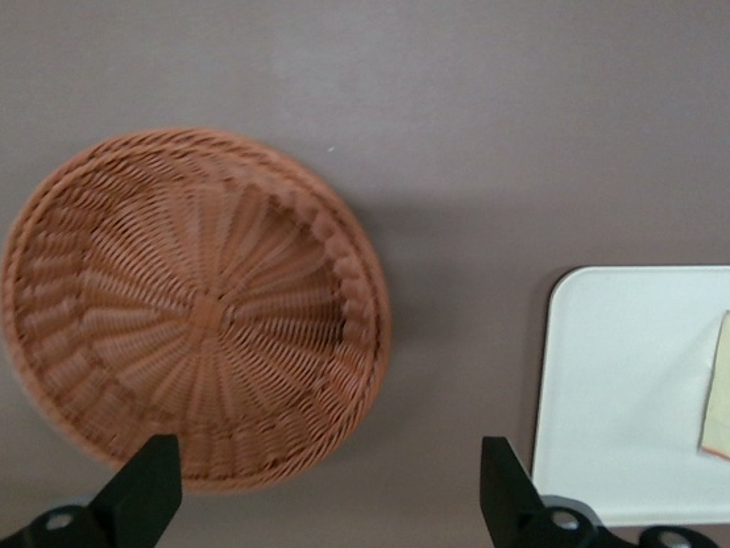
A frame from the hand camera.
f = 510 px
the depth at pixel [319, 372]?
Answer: Relative to the camera, pixel [319, 372] sits at a depth of 43.8 cm.
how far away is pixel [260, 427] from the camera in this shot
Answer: Pixel [260, 427] has a depth from the camera of 44.8 cm.
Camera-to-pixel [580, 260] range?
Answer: The distance from the camera to pixel [580, 260] is 43.3 cm.
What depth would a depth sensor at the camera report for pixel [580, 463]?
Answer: From the lens, pixel [580, 463] is about 48.4 cm away.
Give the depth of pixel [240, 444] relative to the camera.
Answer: The z-distance from the camera to pixel [240, 444] is 44.3 cm.
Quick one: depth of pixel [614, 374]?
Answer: From the lens, pixel [614, 374] is about 45.9 cm away.
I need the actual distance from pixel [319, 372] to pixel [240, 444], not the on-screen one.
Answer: As the crow flies, pixel [319, 372] to pixel [240, 444] is 9.5 cm.
